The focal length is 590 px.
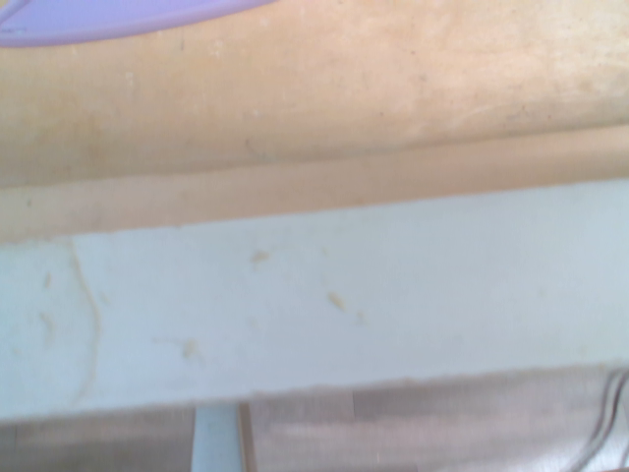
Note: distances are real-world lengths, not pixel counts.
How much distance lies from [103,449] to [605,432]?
73.1 cm

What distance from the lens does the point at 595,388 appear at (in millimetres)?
876

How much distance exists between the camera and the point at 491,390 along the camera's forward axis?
34.78 inches

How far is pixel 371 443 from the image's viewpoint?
87.4 centimetres

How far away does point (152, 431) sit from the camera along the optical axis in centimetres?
89.4

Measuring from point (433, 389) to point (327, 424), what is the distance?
0.542 ft

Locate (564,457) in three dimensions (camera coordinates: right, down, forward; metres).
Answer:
(0.354, 0.323, 0.855)

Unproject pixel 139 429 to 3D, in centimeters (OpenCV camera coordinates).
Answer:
(-26.3, 29.6, 89.6)

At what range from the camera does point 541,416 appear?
0.871 metres

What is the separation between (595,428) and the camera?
33.97 inches

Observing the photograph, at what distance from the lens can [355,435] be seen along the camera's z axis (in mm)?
878

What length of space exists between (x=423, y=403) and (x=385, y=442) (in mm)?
78

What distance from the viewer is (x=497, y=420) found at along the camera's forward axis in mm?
873

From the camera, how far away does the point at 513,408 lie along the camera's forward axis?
87.6 cm

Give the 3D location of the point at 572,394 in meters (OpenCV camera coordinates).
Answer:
(0.374, 0.239, 0.876)
